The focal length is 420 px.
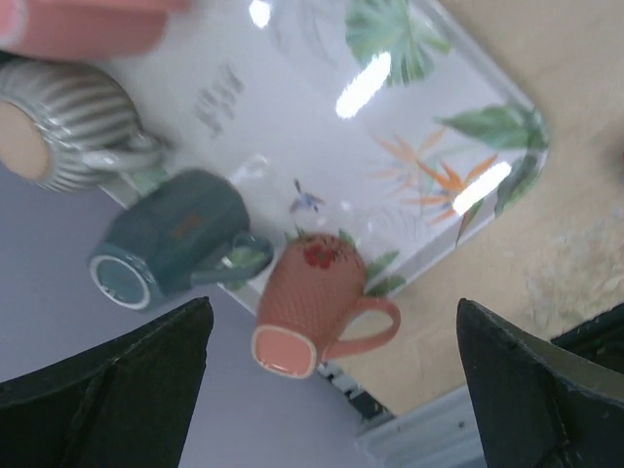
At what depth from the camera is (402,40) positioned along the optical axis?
27.6 centimetres

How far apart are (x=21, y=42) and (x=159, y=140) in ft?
0.404

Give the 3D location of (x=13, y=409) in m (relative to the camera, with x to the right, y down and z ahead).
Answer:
(-0.044, 0.026, 0.066)

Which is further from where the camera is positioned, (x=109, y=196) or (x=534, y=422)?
(x=109, y=196)

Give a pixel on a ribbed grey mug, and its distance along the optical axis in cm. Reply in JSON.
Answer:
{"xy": [54, 127], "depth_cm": 31.4}

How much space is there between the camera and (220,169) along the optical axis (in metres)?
0.371

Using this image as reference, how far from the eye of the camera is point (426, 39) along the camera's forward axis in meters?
0.270

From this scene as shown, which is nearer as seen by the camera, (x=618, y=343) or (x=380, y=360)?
(x=618, y=343)

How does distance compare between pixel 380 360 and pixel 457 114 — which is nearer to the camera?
pixel 457 114

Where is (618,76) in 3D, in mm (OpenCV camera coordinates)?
(194, -100, 244)

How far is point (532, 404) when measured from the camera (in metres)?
0.080

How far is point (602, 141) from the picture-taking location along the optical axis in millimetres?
264

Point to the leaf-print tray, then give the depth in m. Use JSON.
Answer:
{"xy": [483, 107], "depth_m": 0.278}

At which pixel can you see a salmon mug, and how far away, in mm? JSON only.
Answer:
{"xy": [312, 302], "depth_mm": 310}

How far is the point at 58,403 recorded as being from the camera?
74 millimetres

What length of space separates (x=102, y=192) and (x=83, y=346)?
0.154 metres

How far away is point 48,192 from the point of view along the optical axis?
44.7 cm

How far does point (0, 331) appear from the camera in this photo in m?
0.352

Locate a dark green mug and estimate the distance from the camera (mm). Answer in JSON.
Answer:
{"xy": [171, 234], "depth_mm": 314}

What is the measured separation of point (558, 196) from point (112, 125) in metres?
0.343

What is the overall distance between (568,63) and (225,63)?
0.790 feet
